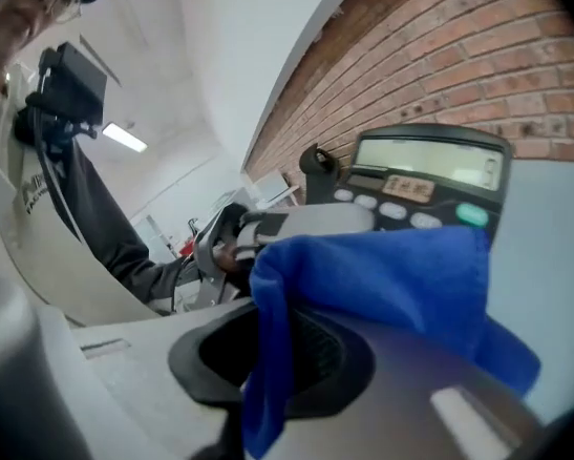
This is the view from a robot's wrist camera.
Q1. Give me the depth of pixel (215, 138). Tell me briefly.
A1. Roughly 3164 mm.

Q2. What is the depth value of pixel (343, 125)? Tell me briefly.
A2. Estimated at 707 mm.

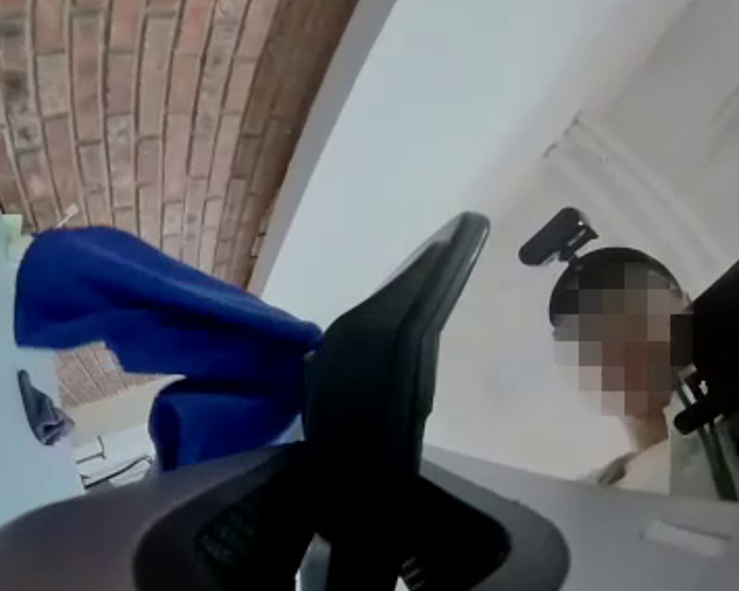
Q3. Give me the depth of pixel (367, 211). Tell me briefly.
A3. Roughly 998 mm.

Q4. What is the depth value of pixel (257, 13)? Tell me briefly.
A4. Estimated at 434 mm.

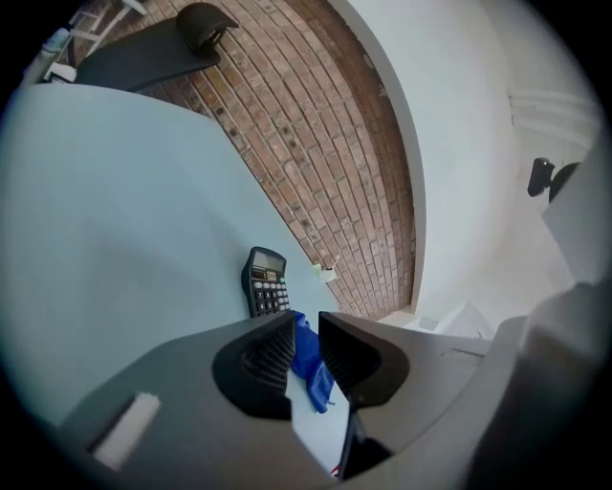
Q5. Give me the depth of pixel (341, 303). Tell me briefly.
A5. Roughly 1134 mm.

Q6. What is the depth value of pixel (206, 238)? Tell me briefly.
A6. Estimated at 202 mm.

